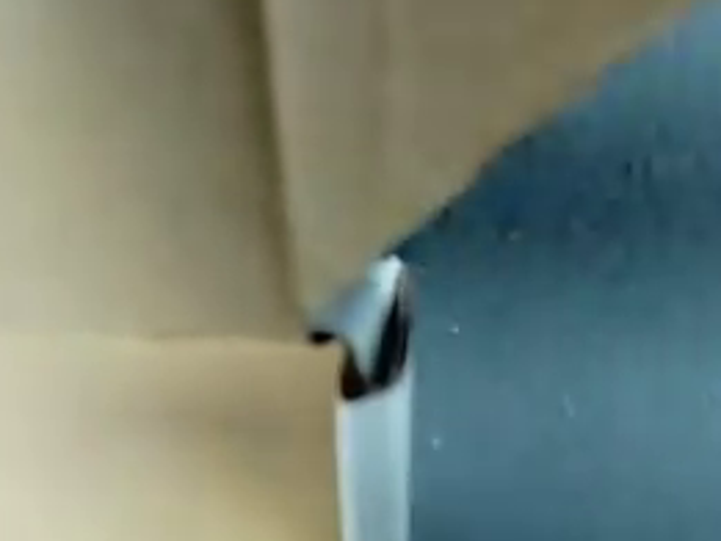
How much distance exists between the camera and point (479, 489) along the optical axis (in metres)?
0.088

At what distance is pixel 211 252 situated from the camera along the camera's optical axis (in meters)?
0.078

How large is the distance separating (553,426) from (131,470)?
7.5cm

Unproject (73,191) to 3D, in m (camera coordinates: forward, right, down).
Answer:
(0.078, -0.042, -0.013)

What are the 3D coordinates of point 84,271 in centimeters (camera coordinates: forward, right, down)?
(8.1, -4.2, -0.1)

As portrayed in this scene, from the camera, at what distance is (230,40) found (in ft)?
0.232

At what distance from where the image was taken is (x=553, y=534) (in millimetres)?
88

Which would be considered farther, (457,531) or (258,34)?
(457,531)

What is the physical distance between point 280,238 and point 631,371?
0.055m

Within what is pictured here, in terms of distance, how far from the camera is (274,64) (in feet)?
0.233

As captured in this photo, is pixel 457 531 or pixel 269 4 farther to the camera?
pixel 457 531

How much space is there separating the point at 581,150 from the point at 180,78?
0.055 m

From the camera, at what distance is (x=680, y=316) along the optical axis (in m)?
0.077

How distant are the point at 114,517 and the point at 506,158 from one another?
96 mm

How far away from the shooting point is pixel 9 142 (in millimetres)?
77

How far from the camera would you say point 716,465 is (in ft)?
0.266

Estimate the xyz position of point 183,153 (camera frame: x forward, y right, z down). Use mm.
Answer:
(75, -24, -16)

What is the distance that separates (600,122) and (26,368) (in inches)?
4.10

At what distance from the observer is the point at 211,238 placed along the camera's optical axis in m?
0.078
